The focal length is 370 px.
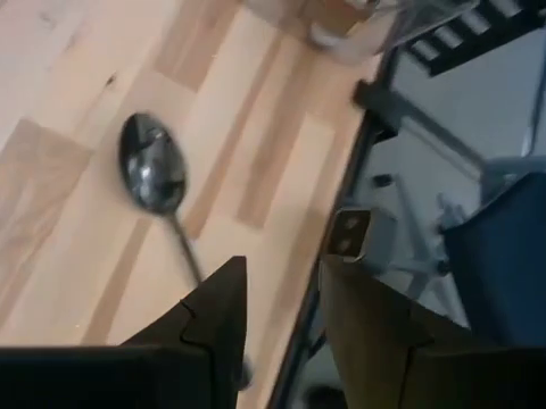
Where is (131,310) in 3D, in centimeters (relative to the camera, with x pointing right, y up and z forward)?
(-9.4, -7.0, 23.8)

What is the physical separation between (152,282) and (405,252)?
1.232 metres

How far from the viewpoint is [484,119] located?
5.834 feet

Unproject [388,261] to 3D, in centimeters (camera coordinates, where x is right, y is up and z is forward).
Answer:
(8.4, -4.2, 27.2)

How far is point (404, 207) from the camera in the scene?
142.3 centimetres

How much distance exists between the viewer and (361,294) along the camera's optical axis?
0.079 meters

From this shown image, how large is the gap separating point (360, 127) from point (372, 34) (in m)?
0.078

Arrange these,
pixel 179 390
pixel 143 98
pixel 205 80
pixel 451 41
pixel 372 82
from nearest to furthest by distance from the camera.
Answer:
pixel 179 390 → pixel 143 98 → pixel 205 80 → pixel 372 82 → pixel 451 41

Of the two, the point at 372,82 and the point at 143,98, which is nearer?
the point at 143,98

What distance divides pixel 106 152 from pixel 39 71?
0.213ft

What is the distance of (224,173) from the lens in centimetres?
27.7

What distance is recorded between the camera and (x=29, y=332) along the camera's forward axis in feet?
0.689

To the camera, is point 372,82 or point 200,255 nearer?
point 200,255

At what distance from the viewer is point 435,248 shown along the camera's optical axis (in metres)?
1.298

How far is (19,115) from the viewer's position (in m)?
0.219

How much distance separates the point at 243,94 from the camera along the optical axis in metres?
0.291

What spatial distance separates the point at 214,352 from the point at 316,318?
0.833ft
